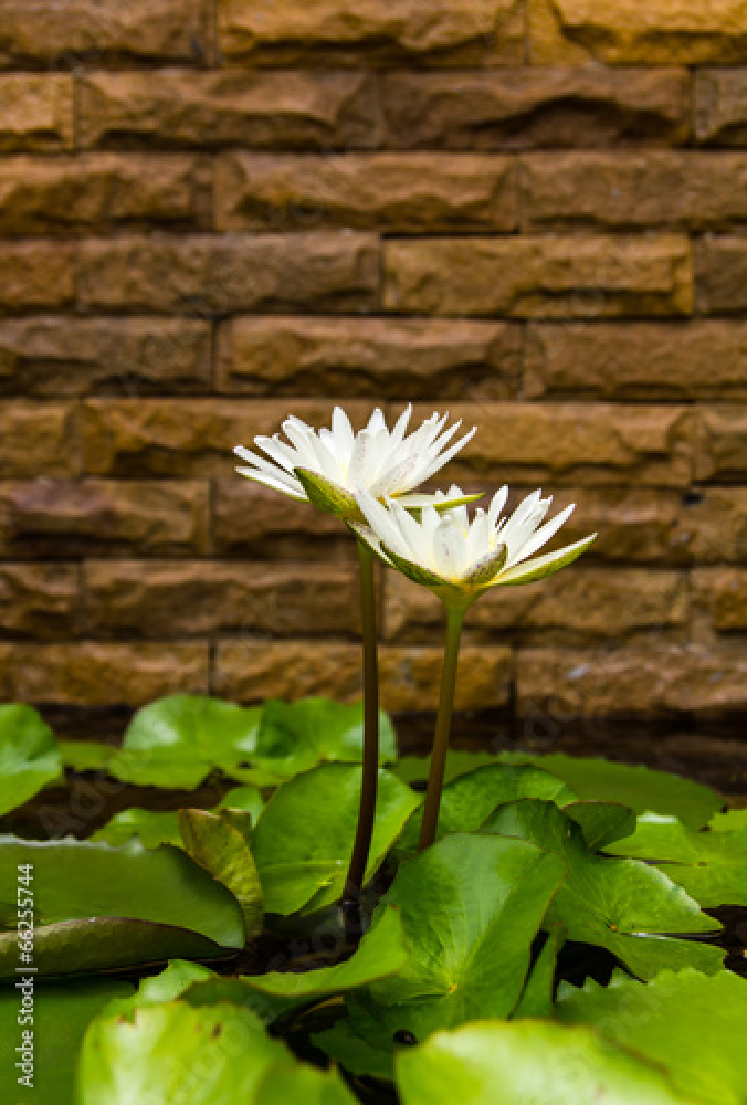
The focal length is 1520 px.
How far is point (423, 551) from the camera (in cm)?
70.7
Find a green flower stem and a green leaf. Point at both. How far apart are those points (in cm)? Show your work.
Green flower stem: at (365, 730), depth ≈ 77.2 cm
Green leaf: at (613, 896), depth ≈ 79.3 cm
Difference in the image plane ≈ 15.7 cm
Depth difference = 79.3 − 77.2 = 2.1 cm
Total distance = √(difference in the image plane² + depth difference²) = √(15.7² + 2.1²) = 15.8 cm
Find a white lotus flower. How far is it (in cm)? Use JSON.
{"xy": [354, 460], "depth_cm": 72.9}
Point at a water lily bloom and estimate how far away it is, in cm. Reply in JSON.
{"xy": [467, 542], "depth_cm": 70.6}
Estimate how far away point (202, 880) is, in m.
0.795
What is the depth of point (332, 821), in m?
0.857
